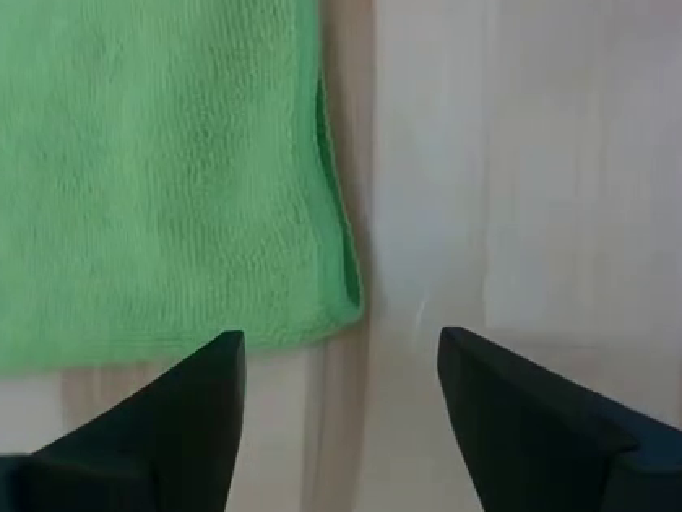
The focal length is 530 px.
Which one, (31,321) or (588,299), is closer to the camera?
(588,299)

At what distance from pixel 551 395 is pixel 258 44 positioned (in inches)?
4.38

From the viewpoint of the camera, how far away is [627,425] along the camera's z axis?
0.222 ft

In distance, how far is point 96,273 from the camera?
0.149 metres

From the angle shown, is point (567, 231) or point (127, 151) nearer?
point (567, 231)

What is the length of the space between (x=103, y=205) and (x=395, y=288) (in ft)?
0.291

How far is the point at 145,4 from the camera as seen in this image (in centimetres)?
14.9

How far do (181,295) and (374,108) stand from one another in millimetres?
71

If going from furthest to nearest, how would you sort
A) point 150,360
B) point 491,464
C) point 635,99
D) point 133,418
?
point 150,360 → point 635,99 → point 491,464 → point 133,418

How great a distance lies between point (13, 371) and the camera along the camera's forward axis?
0.160 metres

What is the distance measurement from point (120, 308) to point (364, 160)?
0.262 ft

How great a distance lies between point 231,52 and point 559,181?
8.9cm

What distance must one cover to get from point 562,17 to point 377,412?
0.100 meters

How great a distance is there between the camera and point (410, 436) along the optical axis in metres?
0.129

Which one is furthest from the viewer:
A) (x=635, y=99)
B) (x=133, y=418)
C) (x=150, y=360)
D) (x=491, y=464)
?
(x=150, y=360)

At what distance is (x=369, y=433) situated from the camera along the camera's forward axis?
0.432 ft

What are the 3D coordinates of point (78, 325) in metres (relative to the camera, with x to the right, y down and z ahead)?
(-0.078, 0.021, 0.149)

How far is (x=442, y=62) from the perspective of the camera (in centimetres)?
12.9

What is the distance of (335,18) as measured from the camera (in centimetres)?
13.9

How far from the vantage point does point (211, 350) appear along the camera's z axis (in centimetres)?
9.1

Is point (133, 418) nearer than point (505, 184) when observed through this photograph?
Yes

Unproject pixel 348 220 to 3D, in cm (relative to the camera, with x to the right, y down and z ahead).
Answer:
(0.1, -0.9, 13.5)

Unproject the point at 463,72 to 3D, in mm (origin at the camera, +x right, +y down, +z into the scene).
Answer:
(29, -43, 128)
